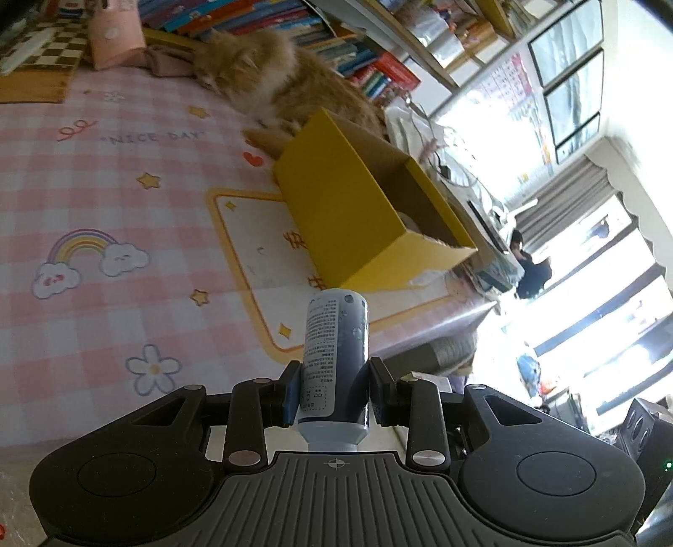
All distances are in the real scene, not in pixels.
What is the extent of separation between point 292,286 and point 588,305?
13.513ft

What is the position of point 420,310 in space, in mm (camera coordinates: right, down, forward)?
(128, 32, 478)

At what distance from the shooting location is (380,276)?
1.203ft

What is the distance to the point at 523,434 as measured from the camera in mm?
62

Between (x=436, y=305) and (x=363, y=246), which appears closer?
(x=363, y=246)

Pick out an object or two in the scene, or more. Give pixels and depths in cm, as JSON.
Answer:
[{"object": "small blue bottle", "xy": [334, 358], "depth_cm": 12.9}, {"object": "table", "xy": [125, 189], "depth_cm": 24.1}]

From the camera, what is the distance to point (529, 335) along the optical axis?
138.80 inches

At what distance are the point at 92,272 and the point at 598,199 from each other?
4.22m

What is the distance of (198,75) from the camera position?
41.9 centimetres

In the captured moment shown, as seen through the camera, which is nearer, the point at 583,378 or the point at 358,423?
the point at 358,423

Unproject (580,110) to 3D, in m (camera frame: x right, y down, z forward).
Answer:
(1.968, -1.456, 1.665)

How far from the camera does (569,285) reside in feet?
10.42

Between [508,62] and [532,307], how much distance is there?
3.23 meters

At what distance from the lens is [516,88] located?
130.4 centimetres

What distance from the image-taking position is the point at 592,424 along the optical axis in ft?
8.32

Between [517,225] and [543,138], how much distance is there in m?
1.50

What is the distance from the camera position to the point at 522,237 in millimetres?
2996

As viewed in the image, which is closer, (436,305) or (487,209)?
(436,305)
